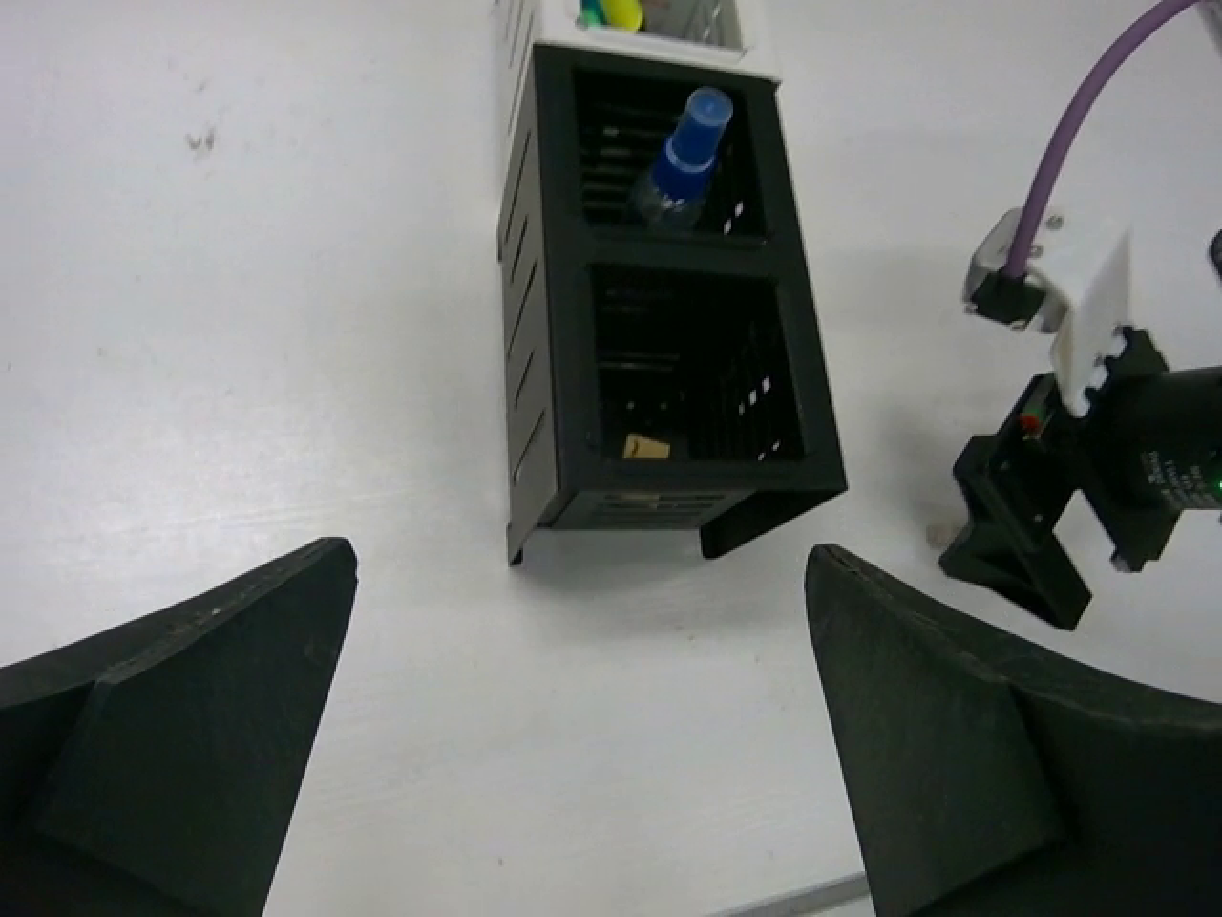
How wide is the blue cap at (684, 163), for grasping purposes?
1.8 centimeters.
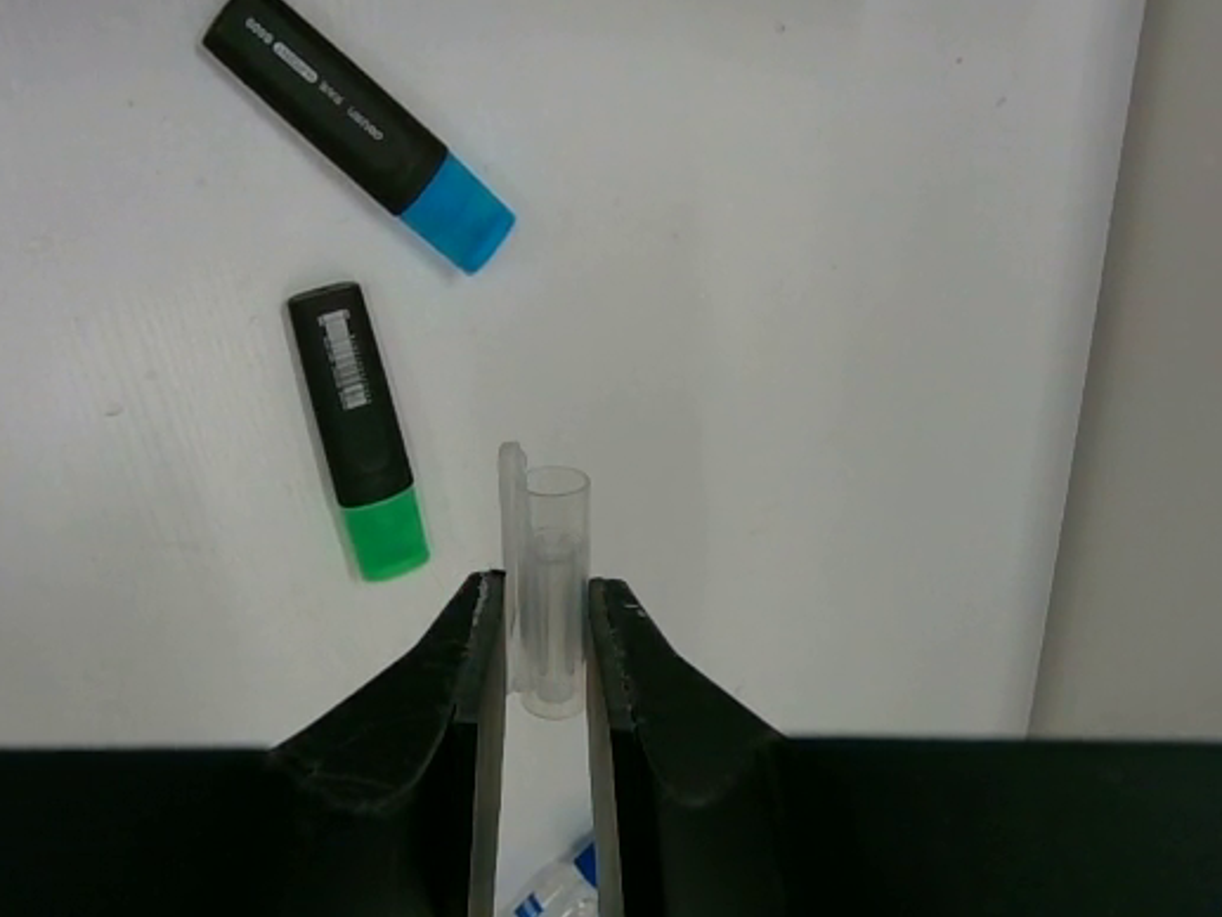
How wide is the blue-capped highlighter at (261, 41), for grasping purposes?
2.5 centimeters.
